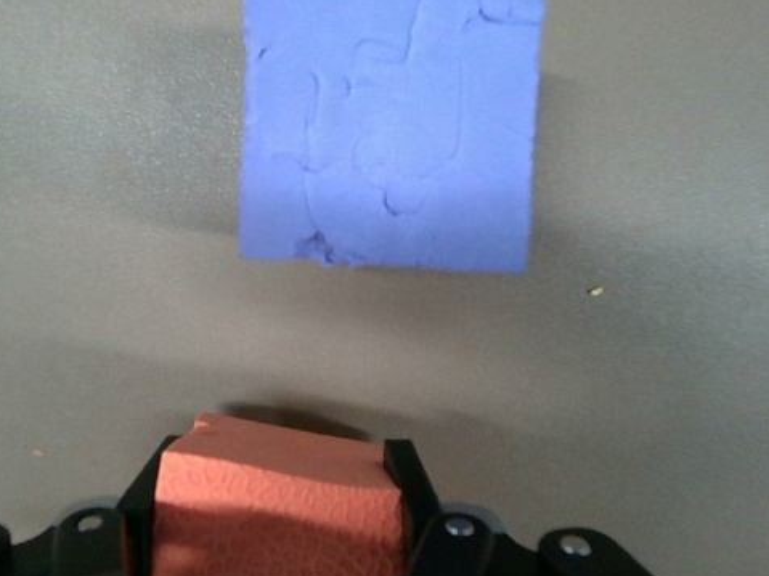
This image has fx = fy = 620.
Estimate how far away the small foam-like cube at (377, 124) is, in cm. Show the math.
Physical span ≈ 6.0 cm
Opposite edges: (245, 120), (534, 129)
Span in the image = √((534 − 245)² + (129 − 120)²) = 289 px
Depth = focal length × physical span ÷ span in the image = 620 × 6.0 ÷ 289 = 12.9 cm
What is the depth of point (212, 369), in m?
0.196
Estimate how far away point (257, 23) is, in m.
0.127
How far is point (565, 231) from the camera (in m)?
0.188
